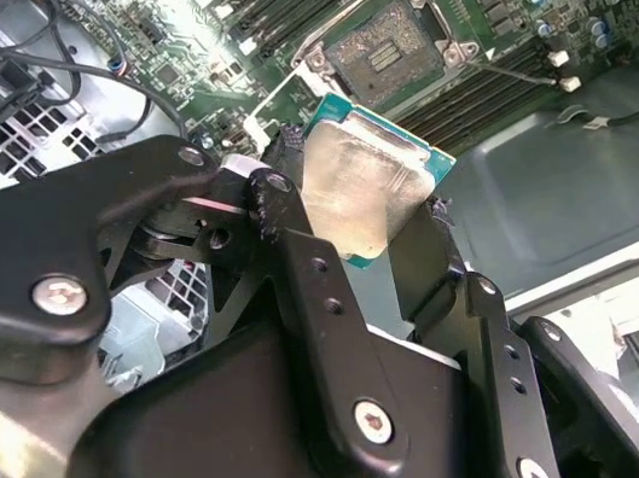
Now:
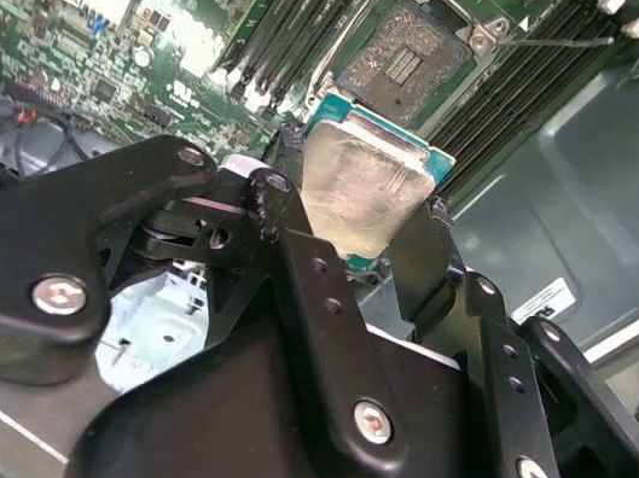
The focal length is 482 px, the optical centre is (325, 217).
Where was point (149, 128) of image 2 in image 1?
[137, 40]
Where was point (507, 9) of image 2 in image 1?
[480, 36]
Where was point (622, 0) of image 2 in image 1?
[566, 58]
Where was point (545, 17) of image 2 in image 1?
[507, 53]
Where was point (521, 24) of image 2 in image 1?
[487, 53]
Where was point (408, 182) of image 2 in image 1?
moved
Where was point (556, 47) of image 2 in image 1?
[512, 78]
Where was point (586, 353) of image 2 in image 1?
hidden
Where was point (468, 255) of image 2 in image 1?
hidden
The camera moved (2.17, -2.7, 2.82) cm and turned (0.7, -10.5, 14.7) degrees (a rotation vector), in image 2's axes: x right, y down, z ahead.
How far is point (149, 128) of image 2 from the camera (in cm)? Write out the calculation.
Match in image 1: (137, 40)
Lens distortion: small
Corrected for the turn = (137, 40) rotated by (-0.7, 10.5, -14.7) degrees = (198, 96)
Disparity in x = 198 - 149 = 49 px
Pixels from centre = 198 - 325 = -127 px
Depth = (focal length · move right - pixels from centre · move ahead) / disparity = (482 · 2.17 - (-127) · 2.82) / 49 = (1045.94 - (-358.14)) / 49 = 1404.08 / 49 = 28.7 cm
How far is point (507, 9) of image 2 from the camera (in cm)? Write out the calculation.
Match in image 1: (480, 36)
Lens distortion: small
Corrected for the turn = (480, 36) rotated by (-0.7, 10.5, -14.7) degrees = (527, -17)
Disparity in y = -17 - 9 = -26 px
Pixels from centre = -17 - 217 = -234 px
Depth = (focal length · move down - pixels from centre · move ahead) / disparity = (482 · (-2.7) - (-234) · 2.82) / (-26) = (-1301.4 - (-659.88)) / (-26) = -641.52 / (-26) = 24.7 cm
